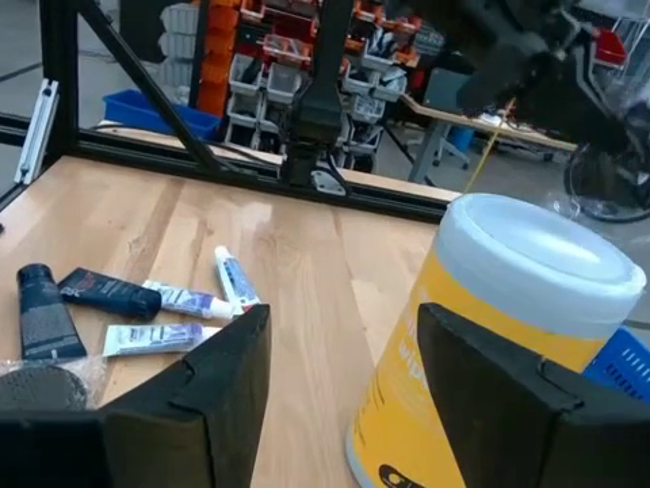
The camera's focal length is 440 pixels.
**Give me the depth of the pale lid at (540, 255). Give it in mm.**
222 mm

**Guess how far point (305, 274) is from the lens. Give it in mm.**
541 mm

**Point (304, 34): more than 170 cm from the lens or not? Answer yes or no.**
Yes

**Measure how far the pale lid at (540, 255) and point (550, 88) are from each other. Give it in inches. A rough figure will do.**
6 in

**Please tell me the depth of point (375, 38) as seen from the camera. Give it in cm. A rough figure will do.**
212 cm

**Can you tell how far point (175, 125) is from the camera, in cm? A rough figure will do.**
64 cm

